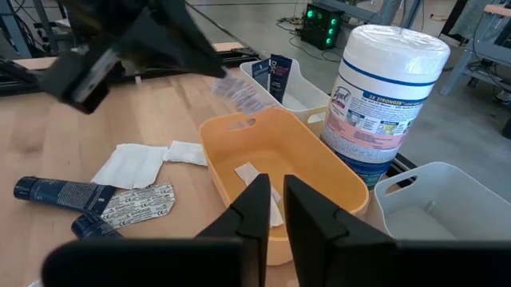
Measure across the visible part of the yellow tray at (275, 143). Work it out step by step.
Real size ≈ 18.8 cm
Opposite edges: (206, 154), (343, 162)
Size in pixels = √((343 - 206)² + (162 - 154)²) = 137 px
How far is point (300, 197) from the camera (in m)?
0.08
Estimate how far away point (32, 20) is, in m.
2.61
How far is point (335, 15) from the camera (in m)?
3.16
